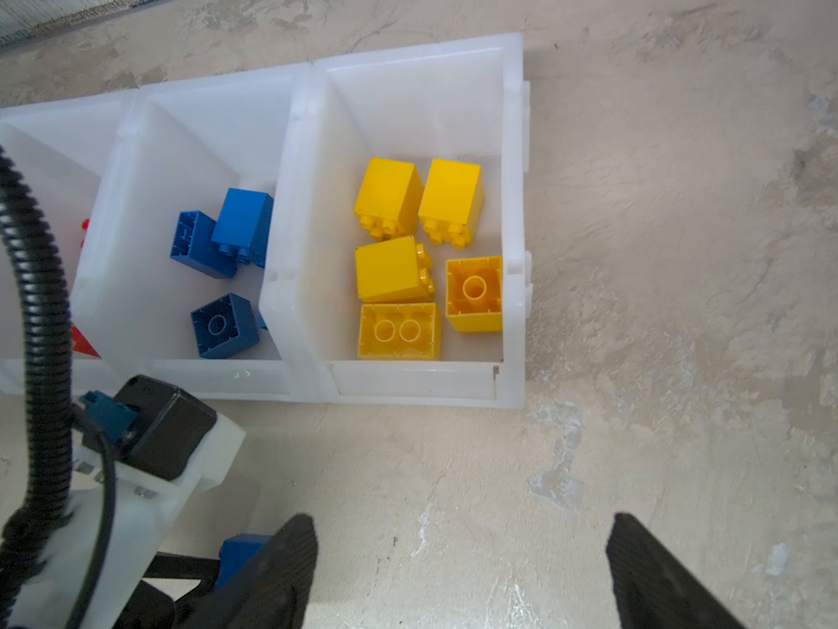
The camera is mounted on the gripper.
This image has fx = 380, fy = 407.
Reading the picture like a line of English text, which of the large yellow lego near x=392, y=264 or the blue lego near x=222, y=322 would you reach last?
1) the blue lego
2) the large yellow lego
2) the large yellow lego
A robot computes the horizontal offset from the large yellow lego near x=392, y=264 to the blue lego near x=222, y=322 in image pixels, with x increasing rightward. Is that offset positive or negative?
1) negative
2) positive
1) negative
